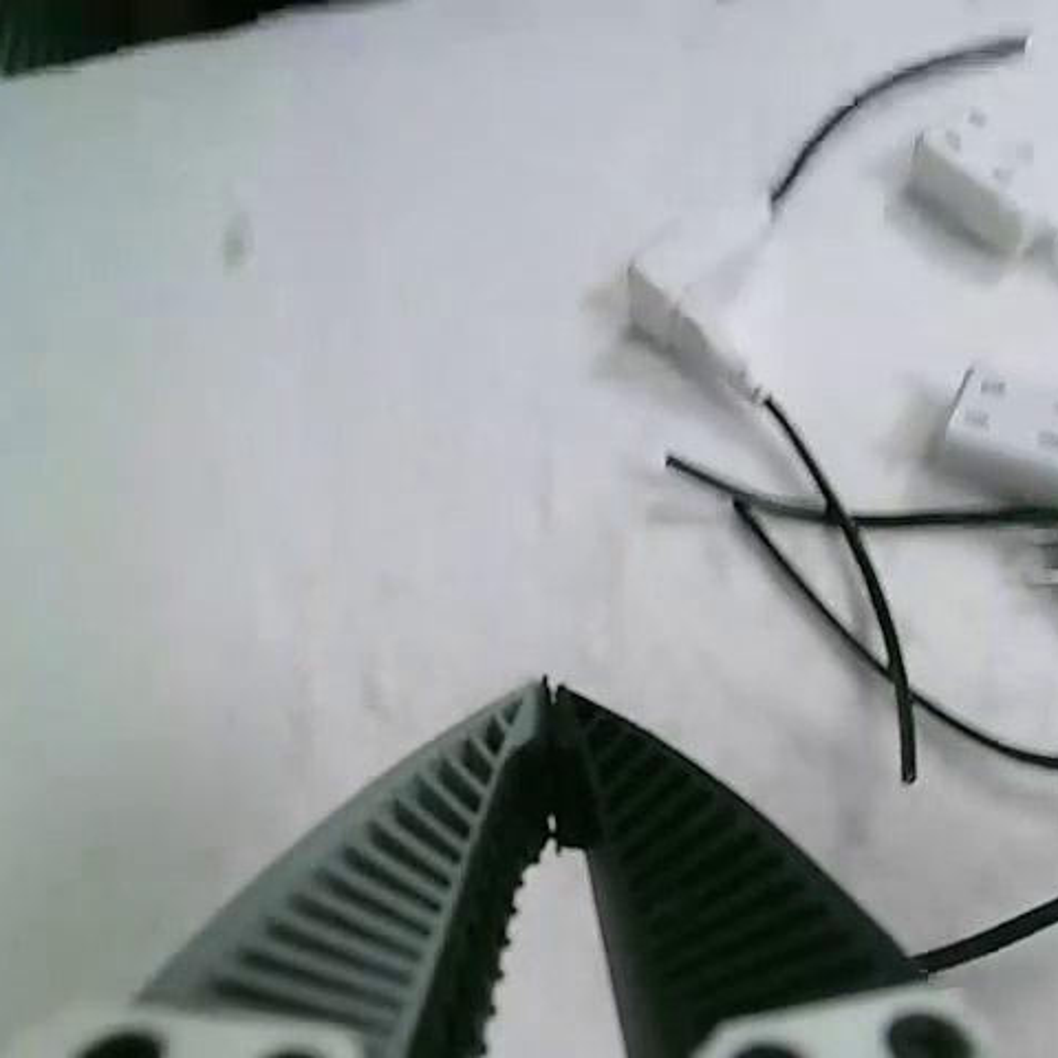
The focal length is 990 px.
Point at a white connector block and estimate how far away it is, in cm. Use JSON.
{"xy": [966, 166], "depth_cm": 32.4}
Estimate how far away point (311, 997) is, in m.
0.079
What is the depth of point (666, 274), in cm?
31.3
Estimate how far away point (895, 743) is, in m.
0.273
